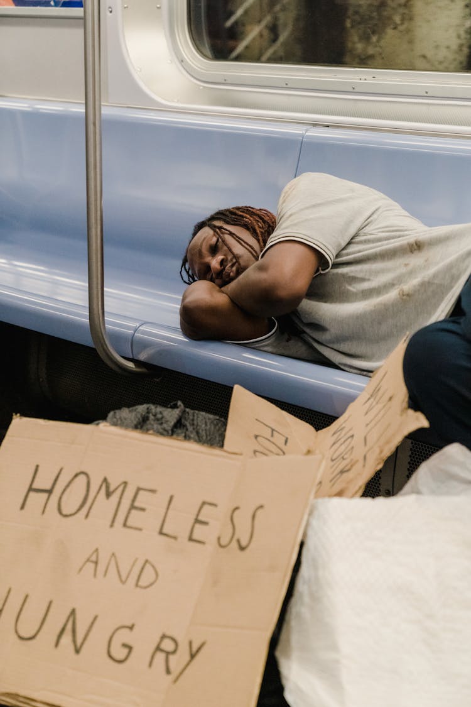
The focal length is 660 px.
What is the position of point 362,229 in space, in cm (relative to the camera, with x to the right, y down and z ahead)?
(31, -31, 162)

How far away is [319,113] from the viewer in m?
2.27

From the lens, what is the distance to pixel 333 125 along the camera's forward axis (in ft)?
7.13

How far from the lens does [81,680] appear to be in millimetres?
780

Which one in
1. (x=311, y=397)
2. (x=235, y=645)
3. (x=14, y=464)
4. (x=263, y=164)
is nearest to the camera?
(x=235, y=645)

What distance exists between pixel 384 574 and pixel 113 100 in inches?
91.3

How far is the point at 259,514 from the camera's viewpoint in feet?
2.66

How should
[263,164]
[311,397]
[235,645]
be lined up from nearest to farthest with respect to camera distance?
[235,645], [311,397], [263,164]

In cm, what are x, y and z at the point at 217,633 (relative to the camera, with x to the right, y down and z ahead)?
(-2, 32, 76)

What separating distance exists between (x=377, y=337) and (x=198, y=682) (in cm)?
95

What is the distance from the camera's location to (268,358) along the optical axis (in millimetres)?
1474

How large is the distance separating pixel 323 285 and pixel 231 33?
1298 millimetres

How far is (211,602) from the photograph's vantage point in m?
0.78

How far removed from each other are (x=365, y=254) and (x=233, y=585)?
39.1 inches

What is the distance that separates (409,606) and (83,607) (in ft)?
1.31

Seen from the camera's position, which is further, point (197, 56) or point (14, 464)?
point (197, 56)

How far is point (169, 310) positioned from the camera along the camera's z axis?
209 cm

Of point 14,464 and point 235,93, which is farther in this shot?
point 235,93

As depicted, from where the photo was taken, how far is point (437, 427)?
1072 millimetres

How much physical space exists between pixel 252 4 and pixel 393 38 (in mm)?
557

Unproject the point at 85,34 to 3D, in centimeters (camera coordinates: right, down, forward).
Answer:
(-27, -56, 116)

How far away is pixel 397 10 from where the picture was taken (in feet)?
6.77

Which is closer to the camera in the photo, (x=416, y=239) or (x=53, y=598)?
(x=53, y=598)
